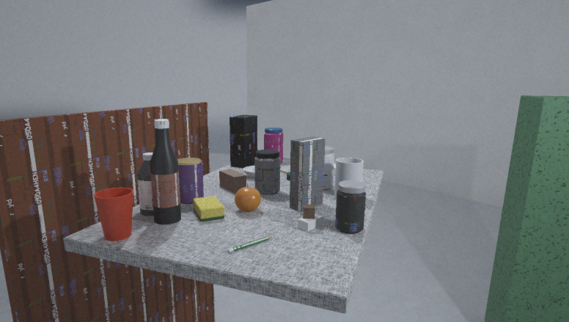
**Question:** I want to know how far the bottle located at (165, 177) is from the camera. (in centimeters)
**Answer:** 76.3 cm

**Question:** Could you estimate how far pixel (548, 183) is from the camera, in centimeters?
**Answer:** 140.7 cm

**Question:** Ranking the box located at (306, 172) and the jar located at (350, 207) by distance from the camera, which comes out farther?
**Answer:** the box

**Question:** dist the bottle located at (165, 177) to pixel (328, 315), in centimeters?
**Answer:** 148.6 cm

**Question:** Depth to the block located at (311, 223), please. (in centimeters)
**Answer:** 76.6 cm

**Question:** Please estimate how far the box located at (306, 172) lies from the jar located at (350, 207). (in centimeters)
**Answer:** 17.0 cm

